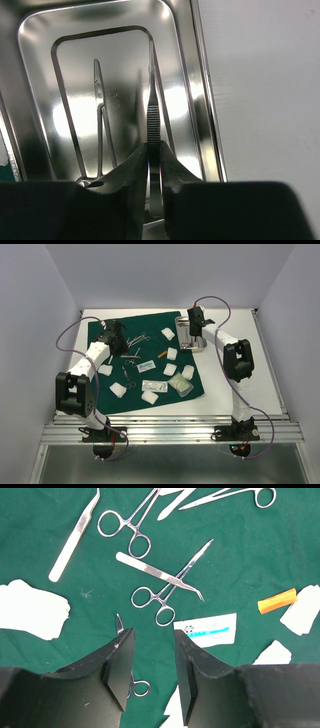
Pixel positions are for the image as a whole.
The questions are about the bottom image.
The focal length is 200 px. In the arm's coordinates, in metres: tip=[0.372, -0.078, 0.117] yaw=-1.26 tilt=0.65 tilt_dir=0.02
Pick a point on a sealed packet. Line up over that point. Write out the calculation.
Sealed packet: at (210, 629)
Where the gripper would land: (139, 601)
Gap right in the image ≈ 0.100 m
Gap up in the image ≈ -0.046 m
Image right, in the arm's axes = (cos(yaw), sin(yaw)) = (cos(-1.26), sin(-1.26)) = (0.306, -0.952)
Image up, in the arm's axes = (-sin(yaw), cos(yaw)) = (0.952, 0.306)
Move = gap right * image right + gap up * image up = 0.100 * (0.306, -0.952) + (-0.046) * (0.952, 0.306) = (-0.013, -0.109) m
New position = tip + move = (0.372, -0.078) + (-0.013, -0.109) = (0.359, -0.187) m
Distance to move = sqrt((-0.013)^2 + (-0.109)^2) = 0.110 m
Lined up to begin with (within 0.02 m)? 0.110 >= 0.02, so no
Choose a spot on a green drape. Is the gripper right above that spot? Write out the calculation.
Green drape: at (240, 553)
Where the gripper would land: (139, 601)
Gap right in the image ≈ 0.134 m
Gap up in the image ≈ 0.059 m
Image right, in the arm's axes = (cos(yaw), sin(yaw)) = (cos(-1.26), sin(-1.26)) = (0.306, -0.952)
Image up, in the arm's axes = (-sin(yaw), cos(yaw)) = (0.952, 0.306)
Move = gap right * image right + gap up * image up = 0.134 * (0.306, -0.952) + 0.059 * (0.952, 0.306) = (0.097, -0.110) m
New position = tip + move = (0.372, -0.078) + (0.097, -0.110) = (0.469, -0.188) m
Distance to move = sqrt(0.097^2 + (-0.110)^2) = 0.147 m
Lined up (within 0.02 m)? 0.147 >= 0.02, so no
